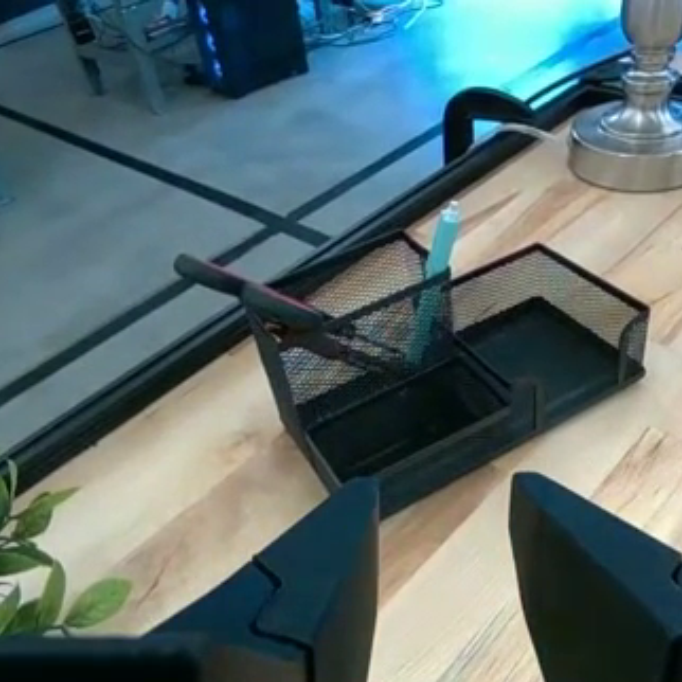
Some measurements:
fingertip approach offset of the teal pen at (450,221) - 10.0 inches
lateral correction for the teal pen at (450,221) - right
